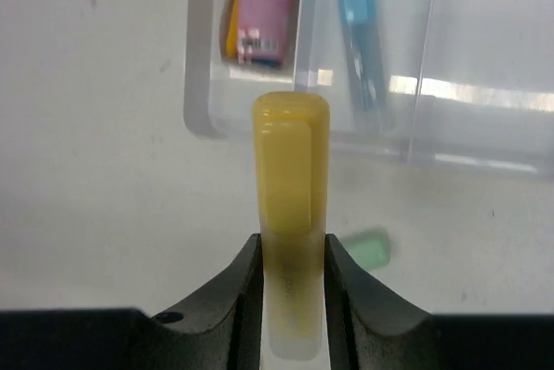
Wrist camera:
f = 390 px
- the yellow marker seen at (290,162) distance (gripper tips) (cm): 4.2
